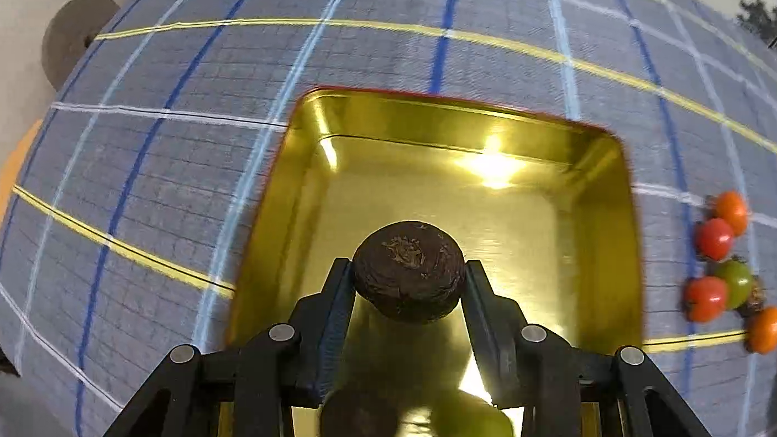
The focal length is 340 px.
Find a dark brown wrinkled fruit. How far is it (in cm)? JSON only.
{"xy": [409, 268], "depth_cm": 10.8}
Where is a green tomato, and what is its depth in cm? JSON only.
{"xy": [473, 435], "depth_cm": 11.2}
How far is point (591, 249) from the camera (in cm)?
17.9
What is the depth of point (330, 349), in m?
0.078
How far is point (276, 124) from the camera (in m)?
0.213
